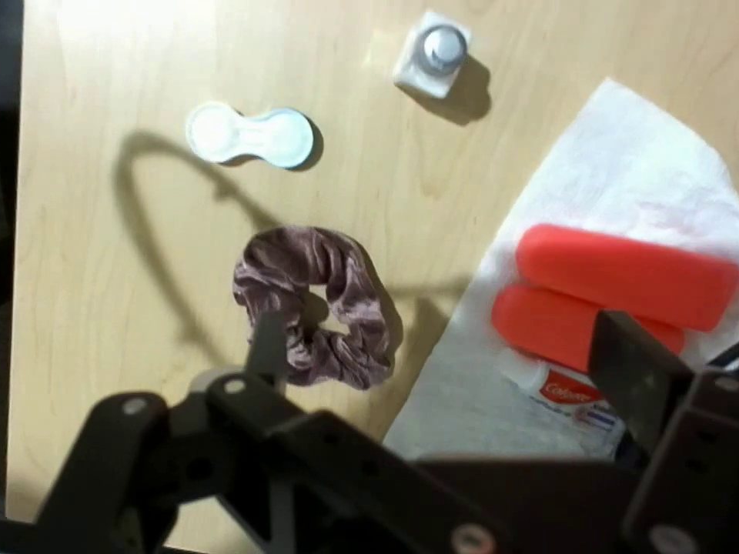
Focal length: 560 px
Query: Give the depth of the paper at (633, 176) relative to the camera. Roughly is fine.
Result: 31 centimeters.
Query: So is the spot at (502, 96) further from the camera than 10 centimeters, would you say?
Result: Yes.
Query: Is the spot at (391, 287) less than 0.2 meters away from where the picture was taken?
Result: No.
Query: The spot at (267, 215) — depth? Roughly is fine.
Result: 32 centimeters.
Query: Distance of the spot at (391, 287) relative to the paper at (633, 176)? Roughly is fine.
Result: 14 centimeters.
